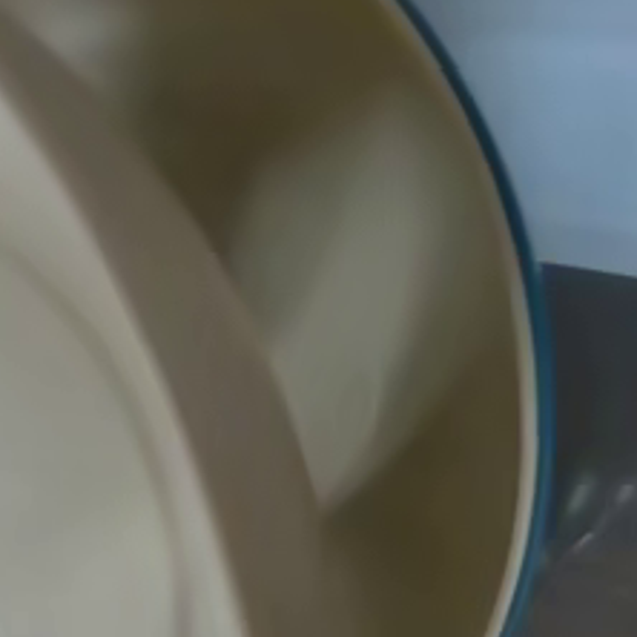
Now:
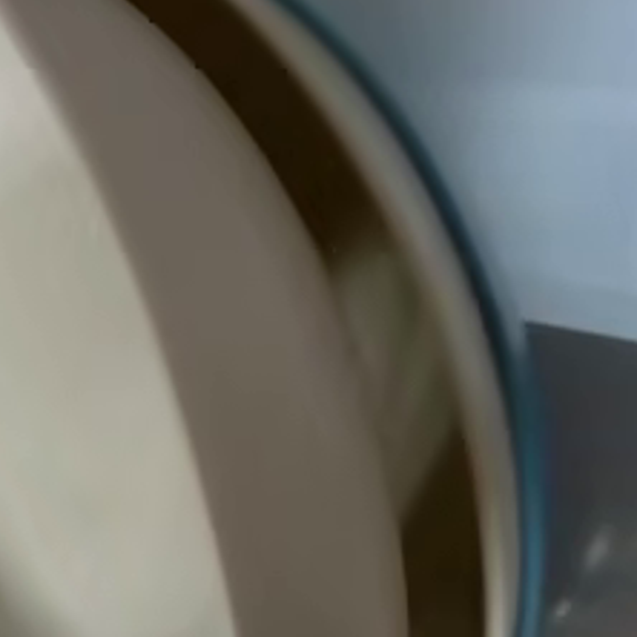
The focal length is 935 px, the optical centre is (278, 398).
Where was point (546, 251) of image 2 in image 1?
[544, 199]
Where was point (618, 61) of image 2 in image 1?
[614, 17]
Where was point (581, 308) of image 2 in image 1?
[575, 253]
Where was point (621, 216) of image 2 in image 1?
[615, 165]
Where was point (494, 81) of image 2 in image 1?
[497, 37]
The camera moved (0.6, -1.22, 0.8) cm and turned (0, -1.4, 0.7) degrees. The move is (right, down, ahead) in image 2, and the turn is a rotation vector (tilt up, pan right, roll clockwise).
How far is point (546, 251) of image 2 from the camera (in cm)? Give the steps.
In image 1: (544, 199)
Lens distortion: small
Corrected for the turn = (544, 199) rotated by (0, 1.4, -0.7) degrees = (566, 194)
Shift in y = 194 - 251 = -57 px
Pixels from centre = 194 - 398 = -204 px
Depth = (focal length * move down - pixels from centre * move ahead) / shift = (935 * (-1.22) - (-204) * 0.8) / (-57) = (-1140.7 - (-163.2)) / (-57) = -977.5 / (-57) = 17.1 cm
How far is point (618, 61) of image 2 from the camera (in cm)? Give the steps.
In image 1: (614, 17)
Lens distortion: small
Corrected for the turn = (614, 17) rotated by (0, 1.4, -0.7) degrees = (635, 9)
Shift in y = 9 - 61 = -52 px
Pixels from centre = 9 - 398 = -389 px
Depth = (focal length * move down - pixels from centre * move ahead) / shift = (935 * (-1.22) - (-389) * 0.8) / (-52) = (-1140.7 - (-311.2)) / (-52) = -829.5 / (-52) = 16.0 cm
